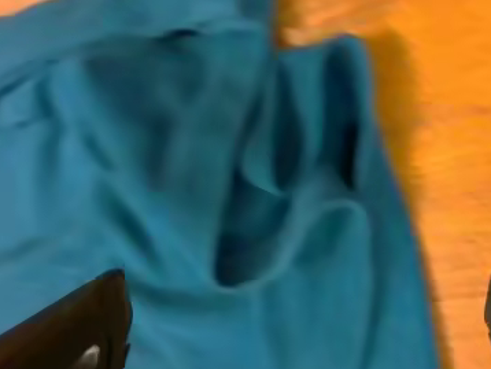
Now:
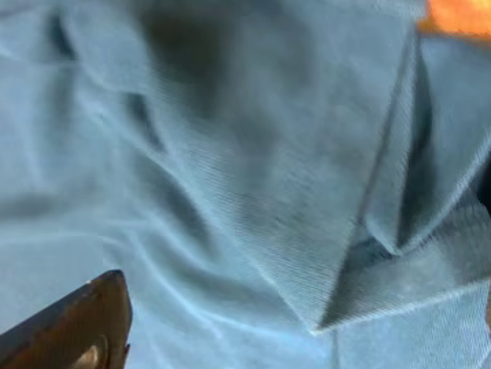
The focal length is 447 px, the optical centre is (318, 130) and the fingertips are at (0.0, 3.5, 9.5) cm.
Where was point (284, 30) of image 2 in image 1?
[185, 61]
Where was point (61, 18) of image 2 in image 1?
[47, 82]
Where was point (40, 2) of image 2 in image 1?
[35, 72]
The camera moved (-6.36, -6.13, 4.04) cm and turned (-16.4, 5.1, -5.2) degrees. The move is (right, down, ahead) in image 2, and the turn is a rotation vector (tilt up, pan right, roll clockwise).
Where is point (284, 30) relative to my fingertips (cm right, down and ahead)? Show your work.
Same point in image 1: (185, 61)
Lens distortion: small
With the camera's turn undone = (185, 61) rotated by (16.4, -5.1, 5.2) degrees = (139, -101)
Parallax in x = 139 - 284 = -145 px
Pixels from centre = 139 - 318 = -179 px
Depth = (focal length * move right - pixels from centre * move ahead) / parallax = (447 * (-6.36) - (-179) * 4.04) / (-145) = (-2842.92 - (-723.16)) / (-145) = -2119.76 / (-145) = 14.6 cm
Right of the camera = (x - centre x) * depth / focal length = (284 - 318) * 14.6 / 447 = -1.1 cm
Down from the camera = (y - centre y) * depth / focal length = (30 - 130) * 14.6 / 447 = -3.3 cm
Offset = (right, down, depth) - fingertips = (-1.1, -3.3, 14.6) - (0.0, 3.5, 9.5) = (-1.1, -6.8, 5.1) cm
Would closing now pinch that exact spot? no
